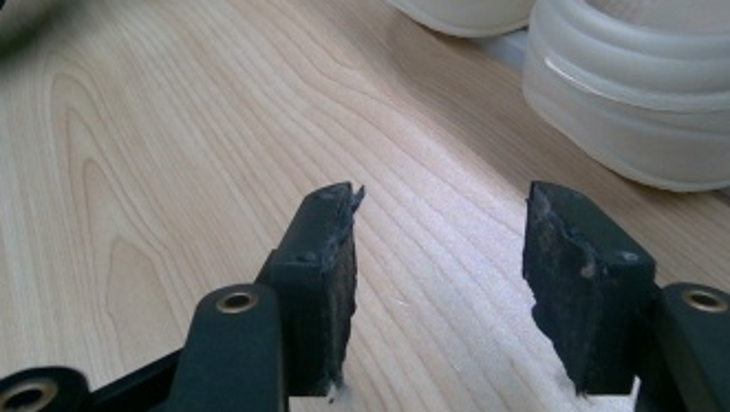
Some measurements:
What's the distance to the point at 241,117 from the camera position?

23.4 cm

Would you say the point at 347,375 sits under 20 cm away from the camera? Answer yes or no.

yes

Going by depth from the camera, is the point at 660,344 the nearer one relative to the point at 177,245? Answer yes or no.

yes

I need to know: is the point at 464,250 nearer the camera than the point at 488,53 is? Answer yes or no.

yes

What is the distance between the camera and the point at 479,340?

14.8 cm

